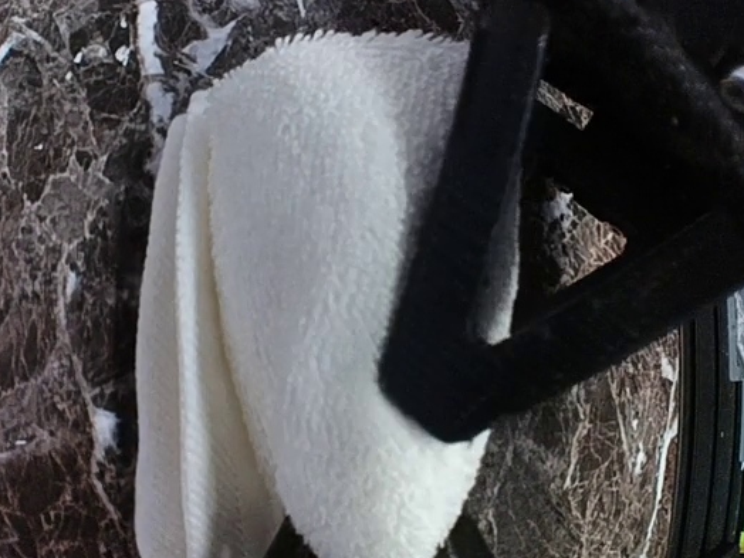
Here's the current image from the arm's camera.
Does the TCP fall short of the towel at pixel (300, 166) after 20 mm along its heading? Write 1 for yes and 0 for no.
0
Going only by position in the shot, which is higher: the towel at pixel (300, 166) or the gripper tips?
The towel at pixel (300, 166)
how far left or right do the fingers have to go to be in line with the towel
Left: 13 mm
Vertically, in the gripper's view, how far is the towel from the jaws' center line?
Up: 68 mm
